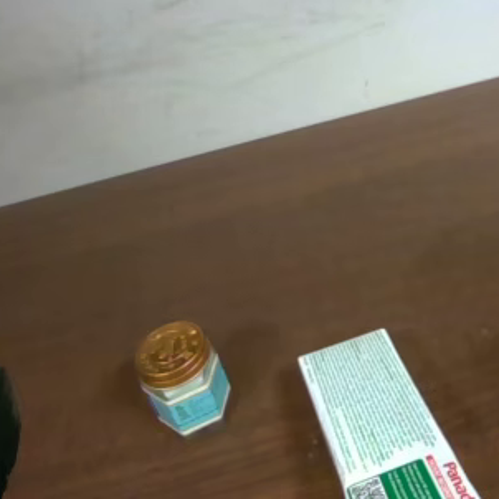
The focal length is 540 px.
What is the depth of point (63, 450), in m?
0.31
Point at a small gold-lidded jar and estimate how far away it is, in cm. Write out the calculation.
Position in the image: (185, 385)
Edge pixels: (158, 330), (206, 426)
Span in the image = √((206 − 158)² + (426 − 330)²) = 107 px
Physical span ≈ 5.9 cm
Depth = focal length × physical span ÷ span in the image = 540 × 5.9 ÷ 107 = 29.8 cm
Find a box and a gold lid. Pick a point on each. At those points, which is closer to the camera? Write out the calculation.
Box: pixel (390, 451), depth ≈ 22.8 cm
Gold lid: pixel (174, 347), depth ≈ 28.7 cm
Depths: 22.8 < 28.7
Answer: box
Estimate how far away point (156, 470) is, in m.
0.28
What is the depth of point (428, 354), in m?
0.31
